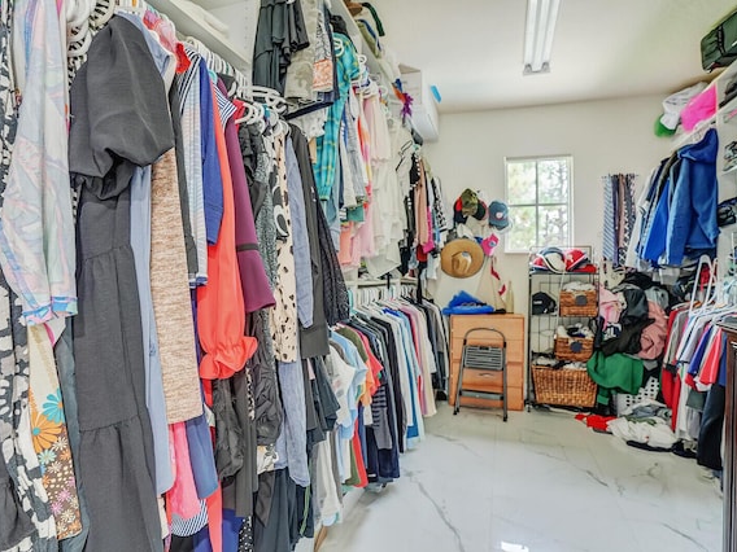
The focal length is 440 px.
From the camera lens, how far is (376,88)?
6.37ft

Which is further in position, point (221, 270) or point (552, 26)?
point (552, 26)

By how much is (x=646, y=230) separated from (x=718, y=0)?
1315 mm

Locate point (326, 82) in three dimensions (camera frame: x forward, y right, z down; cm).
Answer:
(141, -13, -62)

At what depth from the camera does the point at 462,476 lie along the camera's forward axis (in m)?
2.46

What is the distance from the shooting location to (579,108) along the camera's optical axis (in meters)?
3.89

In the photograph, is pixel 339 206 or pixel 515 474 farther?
pixel 515 474

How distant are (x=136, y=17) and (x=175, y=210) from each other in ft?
1.13

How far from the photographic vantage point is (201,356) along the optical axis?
2.90 ft

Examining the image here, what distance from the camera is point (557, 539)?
6.13 feet

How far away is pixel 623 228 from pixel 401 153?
214cm

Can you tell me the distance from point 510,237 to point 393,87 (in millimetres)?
2045

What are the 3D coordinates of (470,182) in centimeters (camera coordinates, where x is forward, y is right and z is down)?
(420, 98, -91)

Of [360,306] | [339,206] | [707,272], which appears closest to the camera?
[339,206]

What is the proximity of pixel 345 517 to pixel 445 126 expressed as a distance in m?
3.50

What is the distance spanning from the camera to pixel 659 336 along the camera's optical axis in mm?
3304

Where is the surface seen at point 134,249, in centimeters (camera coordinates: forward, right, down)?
(74, -39, -4)

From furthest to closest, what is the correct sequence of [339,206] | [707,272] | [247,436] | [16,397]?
[707,272] → [339,206] → [247,436] → [16,397]

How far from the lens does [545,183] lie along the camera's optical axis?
406 centimetres

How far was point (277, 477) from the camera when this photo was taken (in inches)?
45.7

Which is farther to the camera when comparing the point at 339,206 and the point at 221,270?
the point at 339,206

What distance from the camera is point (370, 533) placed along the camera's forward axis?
6.35 feet

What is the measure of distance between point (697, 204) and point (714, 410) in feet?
3.97
